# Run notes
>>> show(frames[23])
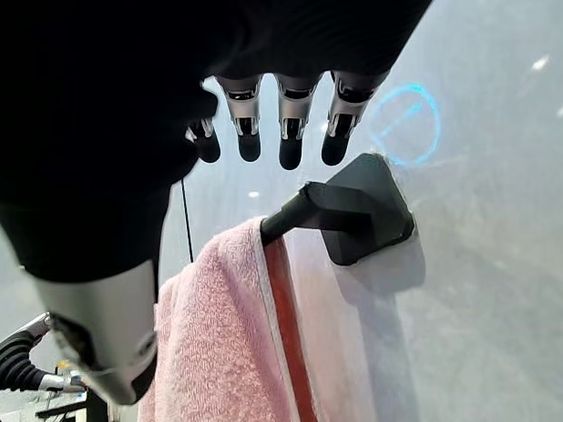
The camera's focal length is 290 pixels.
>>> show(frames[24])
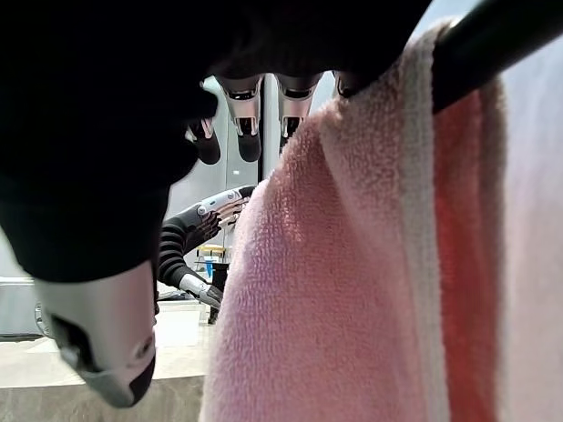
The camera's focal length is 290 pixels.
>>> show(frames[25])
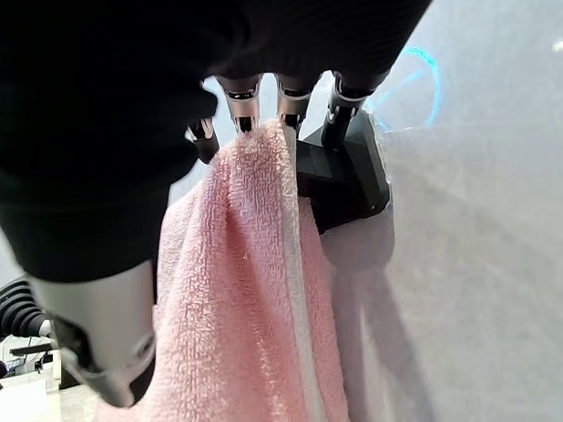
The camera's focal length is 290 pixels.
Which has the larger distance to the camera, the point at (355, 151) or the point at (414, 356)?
The point at (355, 151) is further away.
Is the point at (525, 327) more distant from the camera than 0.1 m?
yes
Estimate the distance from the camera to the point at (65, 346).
Depth: 0.065 m.
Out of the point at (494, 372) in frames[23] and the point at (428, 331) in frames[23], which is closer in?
Going with the point at (494, 372) in frames[23].
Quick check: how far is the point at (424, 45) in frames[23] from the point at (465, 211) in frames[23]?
They're about 0.162 m apart.
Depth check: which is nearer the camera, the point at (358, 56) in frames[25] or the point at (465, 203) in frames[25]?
The point at (358, 56) in frames[25] sits closer.
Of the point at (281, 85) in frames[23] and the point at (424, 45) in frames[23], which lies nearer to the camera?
The point at (281, 85) in frames[23] is closer.
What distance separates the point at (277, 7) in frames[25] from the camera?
0.071 m or so.
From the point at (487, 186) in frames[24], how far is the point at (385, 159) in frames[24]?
About 0.045 m.
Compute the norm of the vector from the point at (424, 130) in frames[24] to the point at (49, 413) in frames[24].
Approximately 0.523 m.
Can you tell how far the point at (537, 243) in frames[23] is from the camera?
The camera is 0.189 m from the point at (537, 243) in frames[23].
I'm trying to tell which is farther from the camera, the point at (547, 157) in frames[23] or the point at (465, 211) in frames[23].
The point at (465, 211) in frames[23], by depth.
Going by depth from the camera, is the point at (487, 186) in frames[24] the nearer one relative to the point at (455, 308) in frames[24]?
yes
